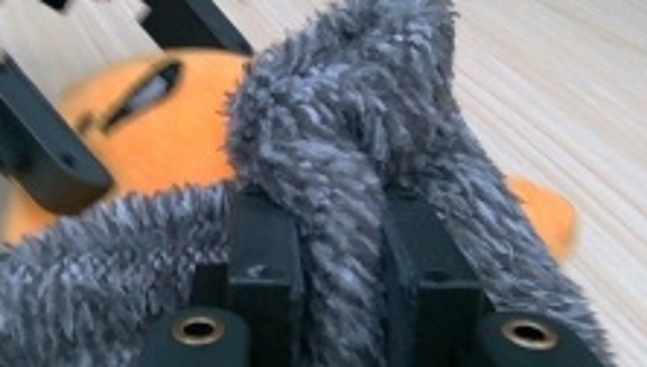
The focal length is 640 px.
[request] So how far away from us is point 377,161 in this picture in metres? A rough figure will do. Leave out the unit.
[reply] 0.10
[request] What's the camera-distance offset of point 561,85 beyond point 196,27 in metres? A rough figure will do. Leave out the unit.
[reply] 0.19
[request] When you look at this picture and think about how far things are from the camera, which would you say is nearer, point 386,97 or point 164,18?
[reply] point 386,97
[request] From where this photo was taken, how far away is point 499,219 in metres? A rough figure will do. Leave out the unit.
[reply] 0.10
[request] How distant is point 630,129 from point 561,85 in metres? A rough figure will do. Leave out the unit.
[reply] 0.04
